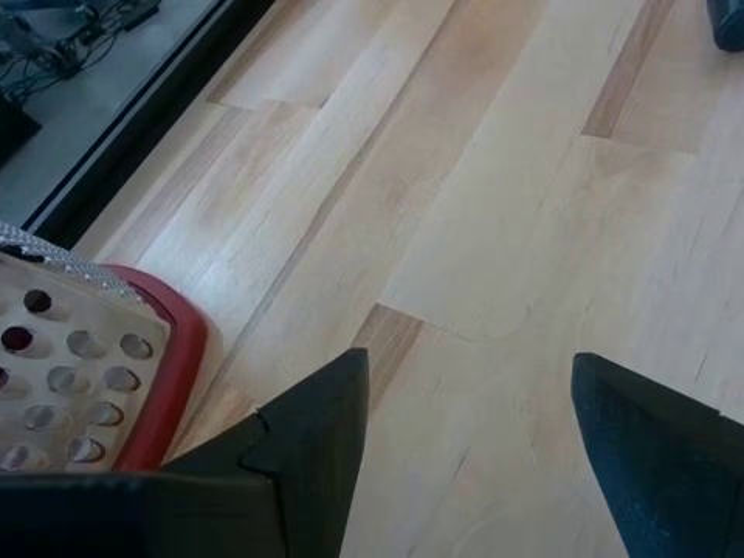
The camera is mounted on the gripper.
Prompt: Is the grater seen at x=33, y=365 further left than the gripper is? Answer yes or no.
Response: Yes

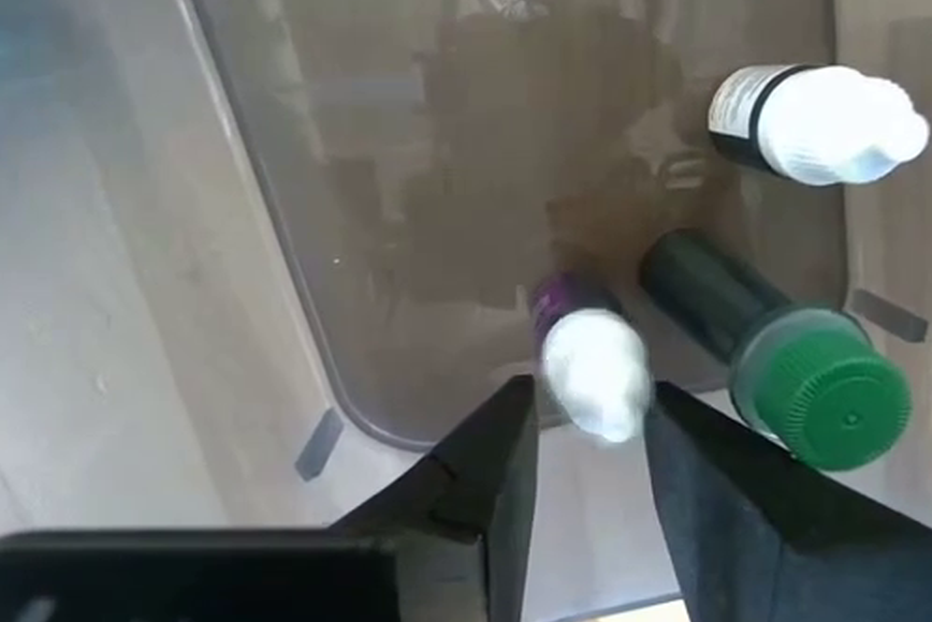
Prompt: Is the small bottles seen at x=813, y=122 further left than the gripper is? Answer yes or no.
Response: No

